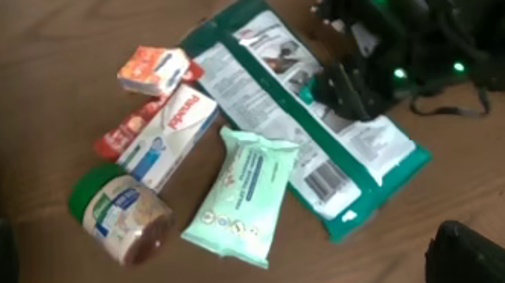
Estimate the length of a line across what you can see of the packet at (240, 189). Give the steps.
Physical size ~ 12.4 cm
Edge pixels: (223, 256), (256, 134)
Size in the image = sqrt((256 - 223)**2 + (256 - 134)**2) = 126 px
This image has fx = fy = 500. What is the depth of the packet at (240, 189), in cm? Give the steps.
Distance = focal length * physical size / size in the image = 500 * 12.4 / 126 = 49.2 cm
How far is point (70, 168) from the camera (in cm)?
54.9
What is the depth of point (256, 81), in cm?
57.7
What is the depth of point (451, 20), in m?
0.358
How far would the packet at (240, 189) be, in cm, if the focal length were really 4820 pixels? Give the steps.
Distance = focal length * physical size / size in the image = 4820 * 12.4 / 126 = 474.3 cm
